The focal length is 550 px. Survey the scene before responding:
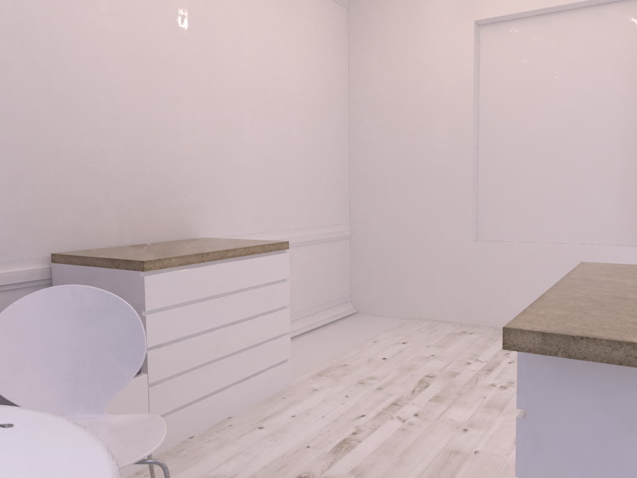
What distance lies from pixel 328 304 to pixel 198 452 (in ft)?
8.48

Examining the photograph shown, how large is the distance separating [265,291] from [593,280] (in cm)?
174

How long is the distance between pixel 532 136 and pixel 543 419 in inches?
143

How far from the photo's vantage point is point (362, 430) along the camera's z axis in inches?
102

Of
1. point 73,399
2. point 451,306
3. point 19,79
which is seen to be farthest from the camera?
point 451,306

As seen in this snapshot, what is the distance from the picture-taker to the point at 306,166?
4.53 metres

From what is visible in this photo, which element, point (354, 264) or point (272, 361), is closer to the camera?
point (272, 361)

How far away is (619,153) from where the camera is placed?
4075 mm

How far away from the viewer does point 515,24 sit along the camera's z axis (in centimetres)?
439

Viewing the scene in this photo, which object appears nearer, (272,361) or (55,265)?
(55,265)

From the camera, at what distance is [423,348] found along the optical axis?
155 inches

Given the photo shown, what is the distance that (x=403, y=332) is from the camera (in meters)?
4.39

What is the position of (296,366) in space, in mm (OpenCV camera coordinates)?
(-146, 839, 3638)

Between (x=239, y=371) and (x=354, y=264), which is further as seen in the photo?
(x=354, y=264)

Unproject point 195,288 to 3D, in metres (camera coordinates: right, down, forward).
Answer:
(-0.56, 0.23, 2.53)

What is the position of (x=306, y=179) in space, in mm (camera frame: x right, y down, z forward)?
(-100, -488, 4532)

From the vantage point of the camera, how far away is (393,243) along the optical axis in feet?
16.3

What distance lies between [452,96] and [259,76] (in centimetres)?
164

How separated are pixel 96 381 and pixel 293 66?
3.22 m

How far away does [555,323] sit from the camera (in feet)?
3.64

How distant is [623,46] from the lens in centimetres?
401

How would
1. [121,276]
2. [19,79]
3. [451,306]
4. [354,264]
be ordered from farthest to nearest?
[354,264] > [451,306] > [19,79] > [121,276]

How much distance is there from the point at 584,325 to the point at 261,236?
10.2ft
